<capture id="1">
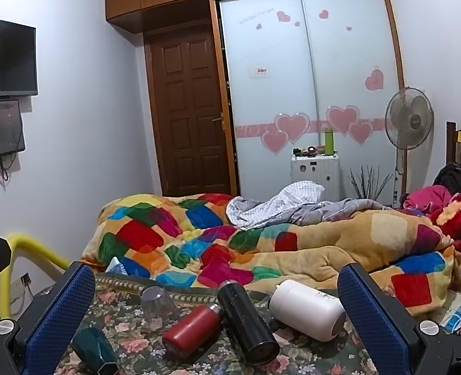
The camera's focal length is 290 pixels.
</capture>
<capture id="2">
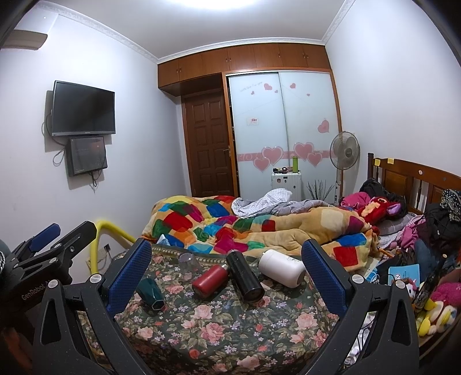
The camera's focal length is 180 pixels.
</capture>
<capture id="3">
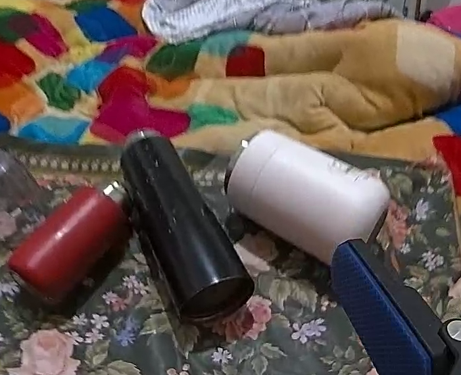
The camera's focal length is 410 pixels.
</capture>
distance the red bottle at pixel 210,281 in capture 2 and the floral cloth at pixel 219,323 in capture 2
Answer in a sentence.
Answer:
A straight line from the red bottle at pixel 210,281 in capture 2 to the floral cloth at pixel 219,323 in capture 2 would be 0.13 m long.
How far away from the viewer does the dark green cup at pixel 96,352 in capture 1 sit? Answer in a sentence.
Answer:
The dark green cup at pixel 96,352 in capture 1 appears at a camera distance of 0.39 m.
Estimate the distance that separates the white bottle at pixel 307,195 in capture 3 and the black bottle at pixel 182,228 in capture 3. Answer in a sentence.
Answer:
In the real scene, the white bottle at pixel 307,195 in capture 3 and the black bottle at pixel 182,228 in capture 3 are separated by 0.10 m, point to point.
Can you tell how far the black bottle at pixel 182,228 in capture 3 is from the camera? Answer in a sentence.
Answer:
The camera is separated from the black bottle at pixel 182,228 in capture 3 by 0.32 m.
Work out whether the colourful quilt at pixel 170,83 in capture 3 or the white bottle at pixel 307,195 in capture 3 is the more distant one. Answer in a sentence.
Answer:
When the colourful quilt at pixel 170,83 in capture 3 and the white bottle at pixel 307,195 in capture 3 are compared by camera distance, the farther is the colourful quilt.
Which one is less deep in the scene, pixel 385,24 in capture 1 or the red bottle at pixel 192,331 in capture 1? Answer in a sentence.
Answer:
Depth-wise, of pixel 385,24 in capture 1 and the red bottle at pixel 192,331 in capture 1, the nearer is the red bottle at pixel 192,331 in capture 1.
